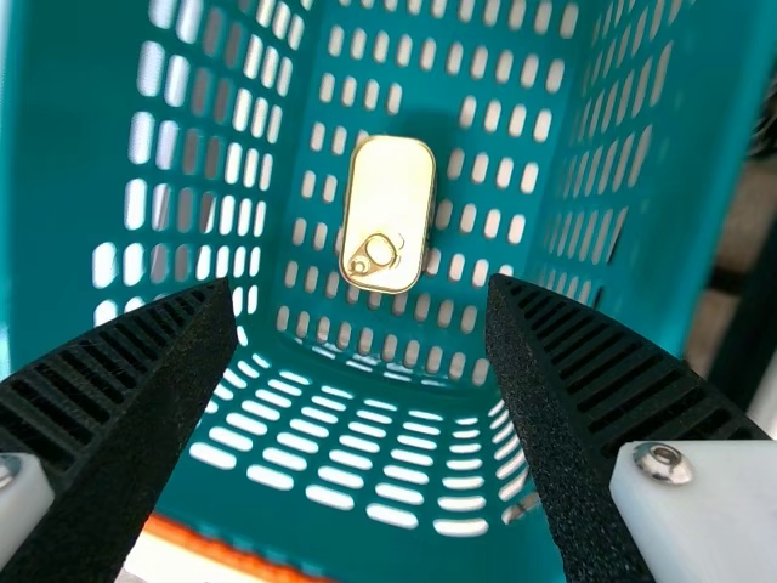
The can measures 5.9 centimeters across.
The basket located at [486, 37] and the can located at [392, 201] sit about 14.2 centimeters from each other.
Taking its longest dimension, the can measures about 10.4 centimeters.
